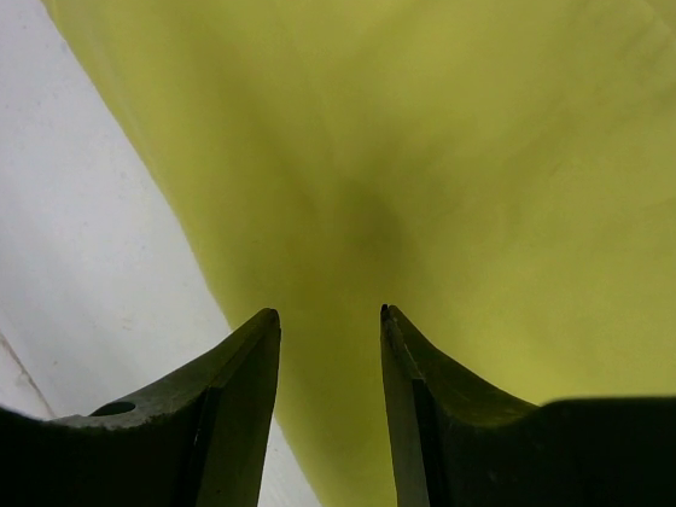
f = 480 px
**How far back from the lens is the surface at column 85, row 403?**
28.8 centimetres

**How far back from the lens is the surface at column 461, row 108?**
16.9 centimetres

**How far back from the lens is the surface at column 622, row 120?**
15.2 centimetres

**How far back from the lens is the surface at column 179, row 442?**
6.2 centimetres

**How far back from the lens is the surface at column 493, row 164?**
16.9 centimetres

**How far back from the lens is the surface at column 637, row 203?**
15.4 centimetres

